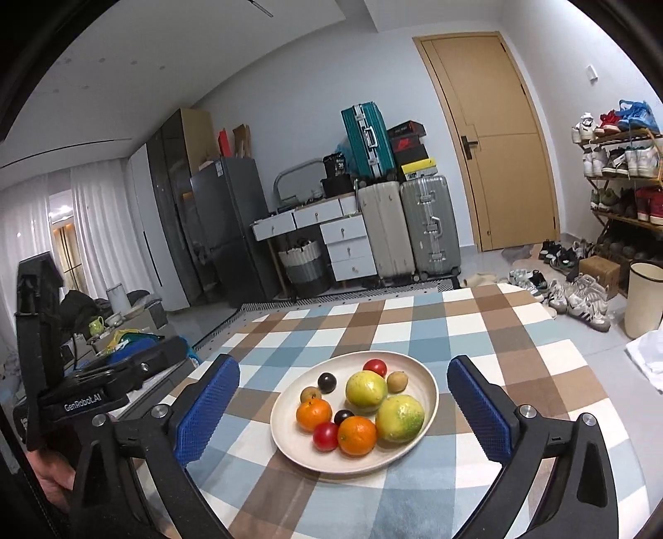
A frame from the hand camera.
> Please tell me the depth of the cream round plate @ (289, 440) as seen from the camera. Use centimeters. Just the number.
27.0
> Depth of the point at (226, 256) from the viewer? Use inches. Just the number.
100.1
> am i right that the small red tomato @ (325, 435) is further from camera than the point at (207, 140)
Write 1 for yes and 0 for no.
0
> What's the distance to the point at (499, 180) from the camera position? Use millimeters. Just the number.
2024
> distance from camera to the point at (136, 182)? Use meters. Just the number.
2.598
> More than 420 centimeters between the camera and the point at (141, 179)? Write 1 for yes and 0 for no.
0
